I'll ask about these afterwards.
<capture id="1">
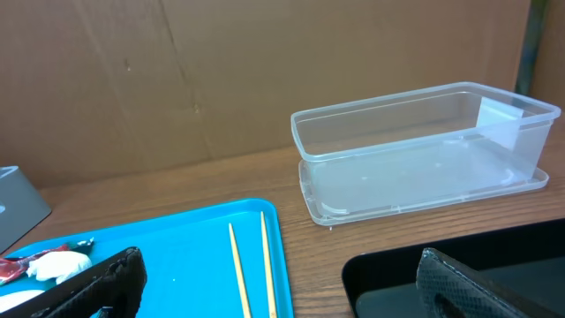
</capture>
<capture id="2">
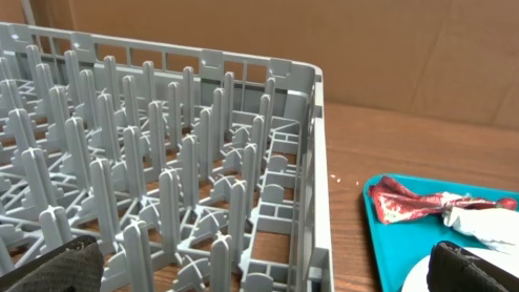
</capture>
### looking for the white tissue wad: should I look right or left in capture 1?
left

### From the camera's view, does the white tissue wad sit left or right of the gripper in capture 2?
right

